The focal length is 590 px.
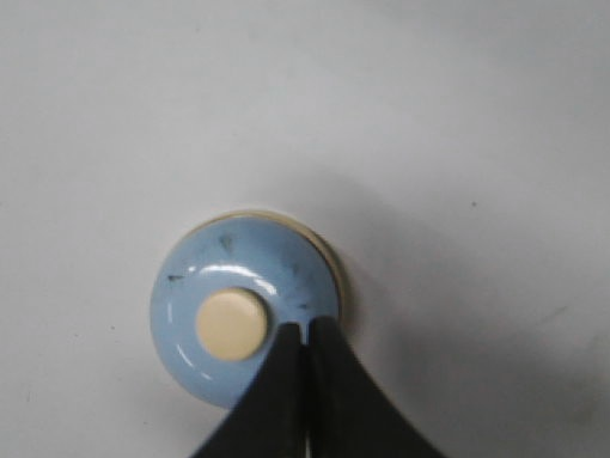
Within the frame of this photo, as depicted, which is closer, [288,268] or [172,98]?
[288,268]

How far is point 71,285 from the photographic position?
21.2cm

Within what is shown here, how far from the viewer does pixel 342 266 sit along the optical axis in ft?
0.688

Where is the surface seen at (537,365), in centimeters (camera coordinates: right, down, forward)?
(8.1, 4.7, 20.8)

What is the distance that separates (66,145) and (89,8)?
5.0cm

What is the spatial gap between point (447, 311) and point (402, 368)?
26 mm

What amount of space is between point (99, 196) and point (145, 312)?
0.045 metres

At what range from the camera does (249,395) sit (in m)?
0.087

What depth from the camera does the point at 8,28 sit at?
0.694ft

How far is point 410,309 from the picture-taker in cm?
20.9

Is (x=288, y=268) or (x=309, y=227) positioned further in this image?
(x=309, y=227)

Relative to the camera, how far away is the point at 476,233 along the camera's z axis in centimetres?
20.8

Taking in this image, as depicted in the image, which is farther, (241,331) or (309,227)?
(309,227)

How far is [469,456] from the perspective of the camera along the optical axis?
0.689 feet

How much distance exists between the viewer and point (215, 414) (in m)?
0.212

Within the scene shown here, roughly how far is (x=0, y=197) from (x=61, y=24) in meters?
0.066

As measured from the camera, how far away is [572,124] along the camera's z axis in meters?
0.206

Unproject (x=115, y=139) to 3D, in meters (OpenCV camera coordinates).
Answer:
(-0.068, -0.032, 0.212)

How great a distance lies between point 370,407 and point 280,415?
0.041ft

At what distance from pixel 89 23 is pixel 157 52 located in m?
0.027

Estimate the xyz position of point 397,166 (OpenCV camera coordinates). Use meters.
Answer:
(0.033, -0.022, 0.208)
